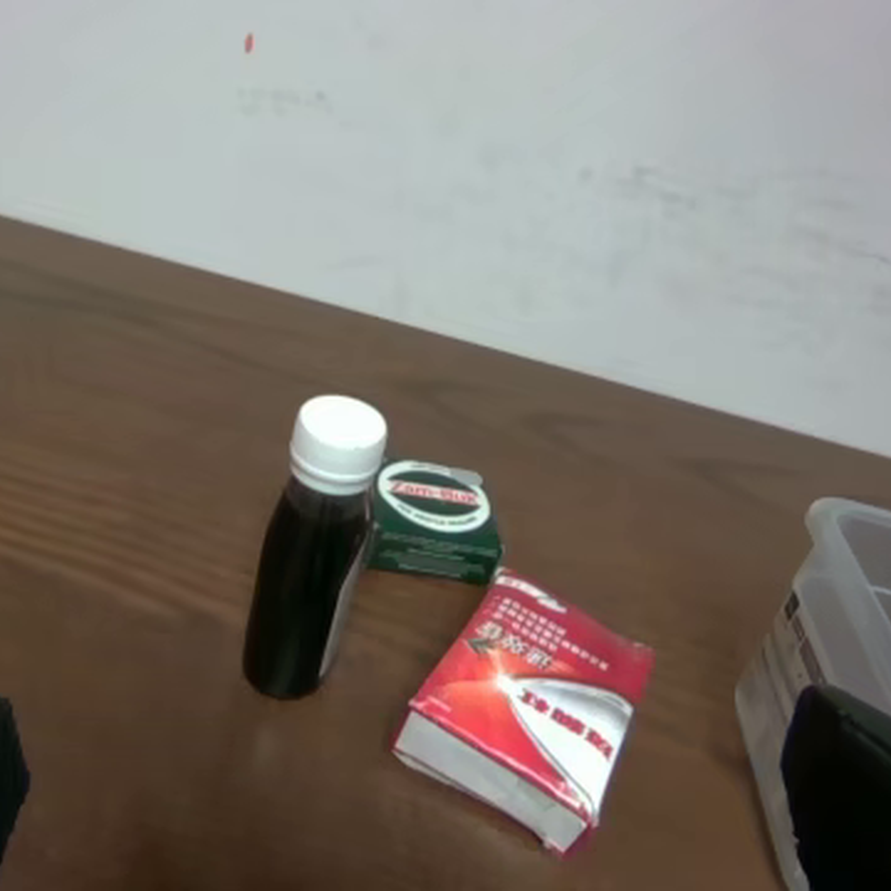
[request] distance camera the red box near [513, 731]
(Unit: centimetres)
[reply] 26.8 centimetres or so.
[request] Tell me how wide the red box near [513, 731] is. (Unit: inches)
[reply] Roughly 2.6 inches.
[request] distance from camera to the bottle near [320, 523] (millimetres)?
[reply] About 262 millimetres.
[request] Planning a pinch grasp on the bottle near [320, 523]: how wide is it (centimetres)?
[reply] The bottle near [320, 523]: about 3.6 centimetres.
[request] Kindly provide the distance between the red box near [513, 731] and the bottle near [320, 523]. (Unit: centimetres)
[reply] About 9.5 centimetres.
